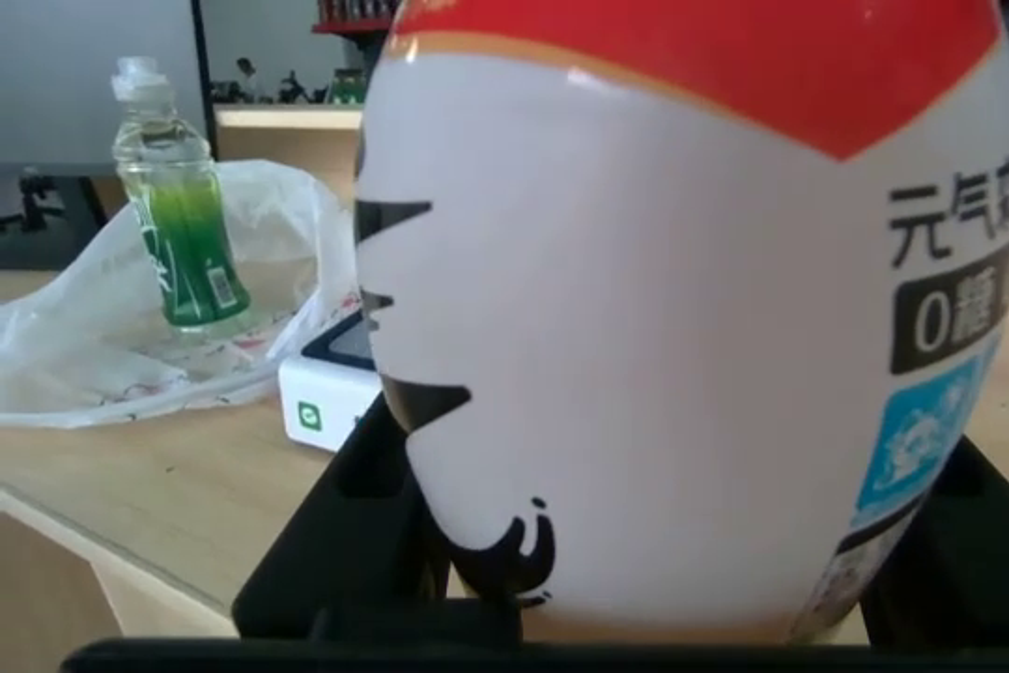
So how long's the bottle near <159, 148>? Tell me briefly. In real life, the bottle near <159, 148> is about 22.3 centimeters long.
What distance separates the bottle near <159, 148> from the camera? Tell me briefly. Measured from the camera, the bottle near <159, 148> is 47.8 centimeters away.
